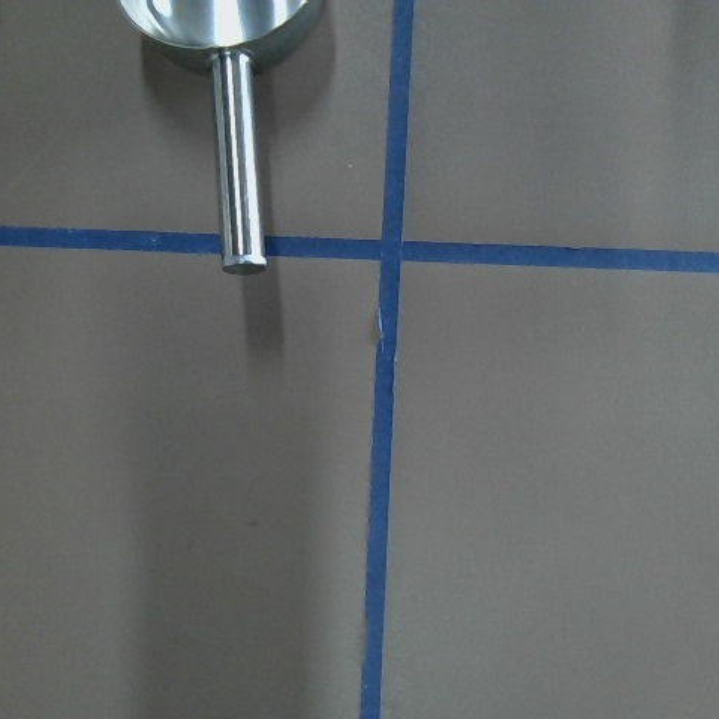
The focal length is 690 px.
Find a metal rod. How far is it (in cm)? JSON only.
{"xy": [238, 187], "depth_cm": 29.2}
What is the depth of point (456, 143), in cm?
34.1
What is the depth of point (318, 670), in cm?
34.1
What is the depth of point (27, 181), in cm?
34.8
